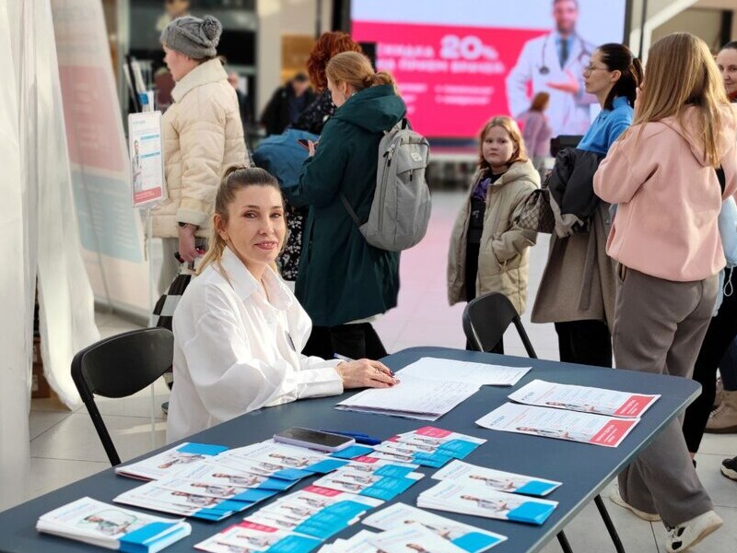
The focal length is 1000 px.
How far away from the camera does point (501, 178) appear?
4207mm

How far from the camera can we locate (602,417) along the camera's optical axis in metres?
2.19

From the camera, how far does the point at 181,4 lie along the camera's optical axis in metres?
14.2

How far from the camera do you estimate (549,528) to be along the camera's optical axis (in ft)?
5.15

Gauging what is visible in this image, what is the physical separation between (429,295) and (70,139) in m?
2.81

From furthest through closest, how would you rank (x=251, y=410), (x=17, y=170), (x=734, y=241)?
1. (x=734, y=241)
2. (x=17, y=170)
3. (x=251, y=410)

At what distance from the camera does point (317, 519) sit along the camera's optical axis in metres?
1.56

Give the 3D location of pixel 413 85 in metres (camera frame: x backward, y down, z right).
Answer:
(-12.47, -2.37, 0.55)

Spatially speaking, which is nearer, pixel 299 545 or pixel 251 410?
pixel 299 545

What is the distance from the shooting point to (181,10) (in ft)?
46.6

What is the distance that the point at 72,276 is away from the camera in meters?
4.85

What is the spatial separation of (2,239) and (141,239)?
3.29 metres

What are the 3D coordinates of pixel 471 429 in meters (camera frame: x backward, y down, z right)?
(-2.10, 0.32, 0.22)

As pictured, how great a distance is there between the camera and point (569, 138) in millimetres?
3927

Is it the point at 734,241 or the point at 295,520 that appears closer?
the point at 295,520

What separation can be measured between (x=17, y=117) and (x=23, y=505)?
1310 millimetres

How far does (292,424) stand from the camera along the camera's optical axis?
2115mm

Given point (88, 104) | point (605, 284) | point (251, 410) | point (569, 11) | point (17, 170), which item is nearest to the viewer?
point (251, 410)

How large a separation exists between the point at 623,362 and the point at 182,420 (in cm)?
145

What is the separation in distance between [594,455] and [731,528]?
1.68 m

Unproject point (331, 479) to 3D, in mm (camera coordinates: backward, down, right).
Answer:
(-1743, 352, -65)

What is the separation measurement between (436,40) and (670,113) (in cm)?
964

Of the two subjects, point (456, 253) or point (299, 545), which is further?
point (456, 253)
